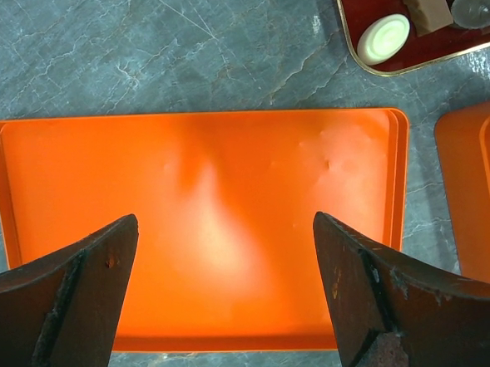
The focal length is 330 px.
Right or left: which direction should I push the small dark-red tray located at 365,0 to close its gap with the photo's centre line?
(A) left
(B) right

A

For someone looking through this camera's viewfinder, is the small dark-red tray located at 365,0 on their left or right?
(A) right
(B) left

A

